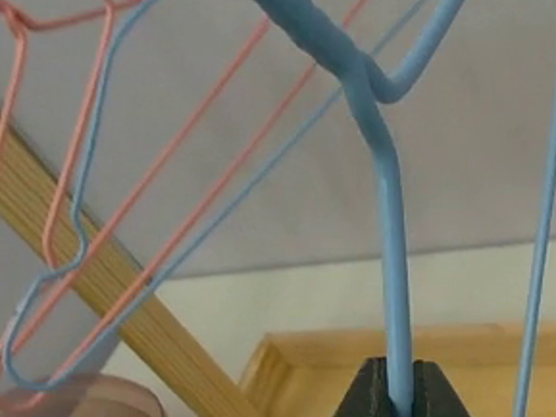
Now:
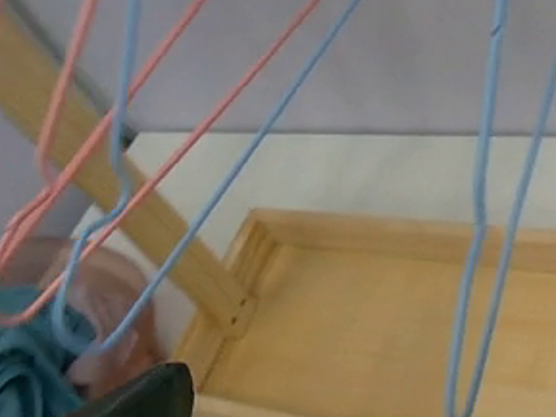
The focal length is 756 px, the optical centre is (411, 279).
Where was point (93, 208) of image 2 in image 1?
[115, 354]
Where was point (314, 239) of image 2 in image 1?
[327, 357]
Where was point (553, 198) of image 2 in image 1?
out of view
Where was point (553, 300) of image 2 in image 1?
out of view
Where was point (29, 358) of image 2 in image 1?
out of view
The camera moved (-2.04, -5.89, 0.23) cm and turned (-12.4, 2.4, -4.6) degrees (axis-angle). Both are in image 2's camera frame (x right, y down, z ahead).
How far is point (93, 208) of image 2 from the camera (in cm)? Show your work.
In image 1: (115, 354)
Lens distortion: small
Without the rotation = (115, 354) rotated by (12.4, -2.4, 4.6) degrees = (77, 164)
Disparity in y = 164 − 208 = -44 px
Pixels from centre = 164 − 279 = -115 px
Depth = (focal length × move down − pixels from centre × move ahead) ÷ disparity = (756 × (-5.89) − (-115) × 0.23) ÷ (-44) = (-4452.84 − (-26.45)) ÷ (-44) = -4426.39 ÷ (-44) = 100.6 cm
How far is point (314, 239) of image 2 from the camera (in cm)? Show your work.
In image 1: (327, 357)
Lens distortion: small
Without the rotation = (327, 357) rotated by (12.4, -2.4, 4.6) degrees = (295, 185)
Disparity in y = 185 − 239 = -54 px
Pixels from centre = 185 − 279 = -94 px
Depth = (focal length × move down − pixels from centre × move ahead) ÷ disparity = (756 × (-5.89) − (-94) × 0.23) ÷ (-54) = (-4452.84 − (-21.62)) ÷ (-54) = -4431.22 ÷ (-54) = 82.1 cm
